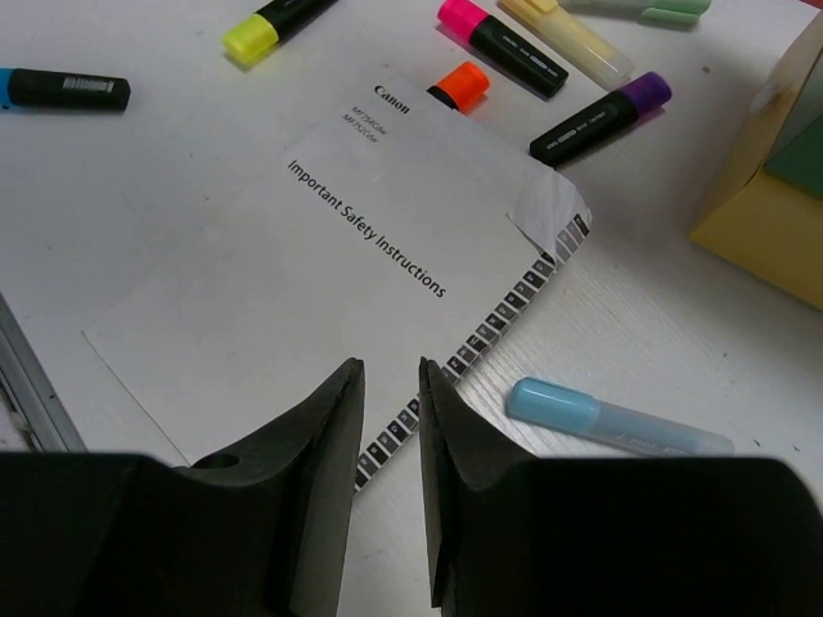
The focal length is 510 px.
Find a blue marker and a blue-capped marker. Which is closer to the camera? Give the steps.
Blue marker: pixel (542, 404), depth ~ 26.9 cm
Blue-capped marker: pixel (23, 86), depth ~ 33.8 cm
Comparison: 26.9 < 33.8
Closer: blue marker
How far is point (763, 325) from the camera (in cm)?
30.3
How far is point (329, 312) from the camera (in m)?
0.289
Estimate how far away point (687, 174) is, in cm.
33.7
